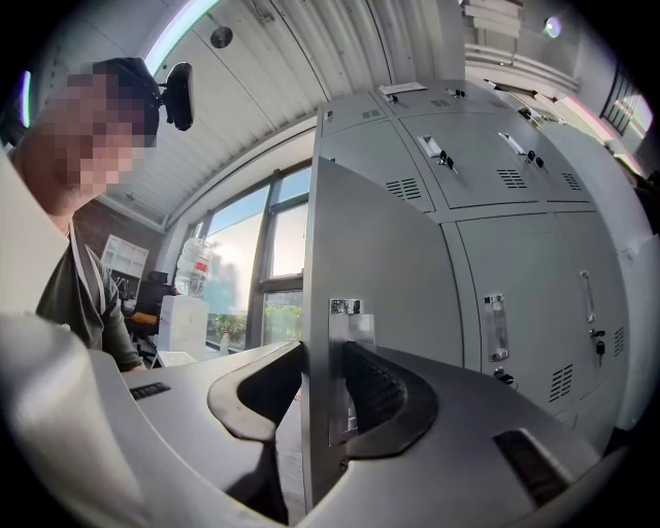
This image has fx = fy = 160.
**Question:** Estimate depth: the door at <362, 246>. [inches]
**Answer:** 4.9 inches

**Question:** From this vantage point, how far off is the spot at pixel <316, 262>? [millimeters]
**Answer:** 110 millimeters

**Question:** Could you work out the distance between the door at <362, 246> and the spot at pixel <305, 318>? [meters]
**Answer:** 0.070 meters

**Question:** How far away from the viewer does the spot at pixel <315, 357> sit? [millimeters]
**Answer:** 97 millimeters

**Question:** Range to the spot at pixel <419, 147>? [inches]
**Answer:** 12.9 inches

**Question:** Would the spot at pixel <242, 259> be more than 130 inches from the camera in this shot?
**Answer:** no

